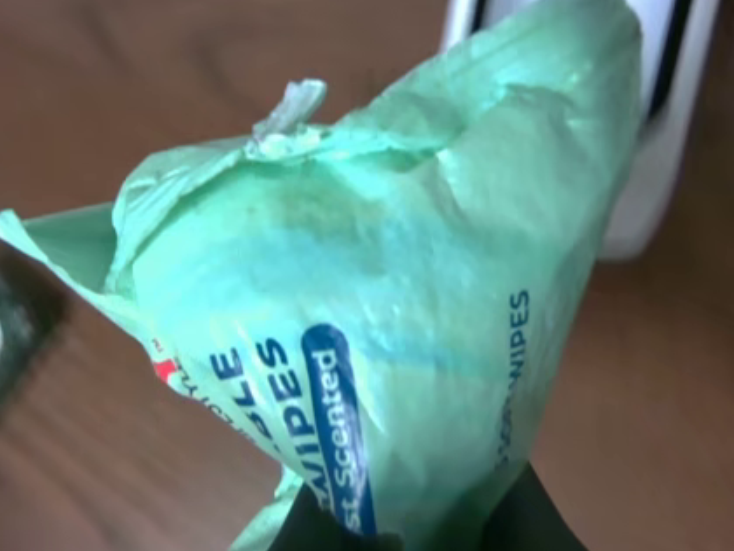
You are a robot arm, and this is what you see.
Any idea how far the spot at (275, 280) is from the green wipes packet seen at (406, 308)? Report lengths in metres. 0.015 m
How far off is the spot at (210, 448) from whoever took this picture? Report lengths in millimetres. 268 mm
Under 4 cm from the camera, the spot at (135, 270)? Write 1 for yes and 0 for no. 0
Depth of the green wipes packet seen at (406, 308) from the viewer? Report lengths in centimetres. 6.4 cm
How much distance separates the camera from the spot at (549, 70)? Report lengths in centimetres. 7.4 cm
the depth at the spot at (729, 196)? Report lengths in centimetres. 23.5 cm
